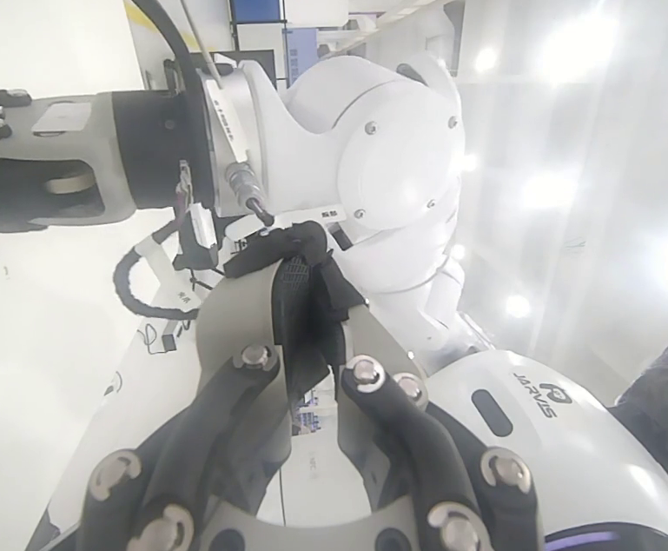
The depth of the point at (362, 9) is 6.0m.
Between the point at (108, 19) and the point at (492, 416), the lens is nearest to the point at (492, 416).
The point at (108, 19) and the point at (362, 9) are 6.6m apart.
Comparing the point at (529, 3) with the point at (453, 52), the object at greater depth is the point at (453, 52).
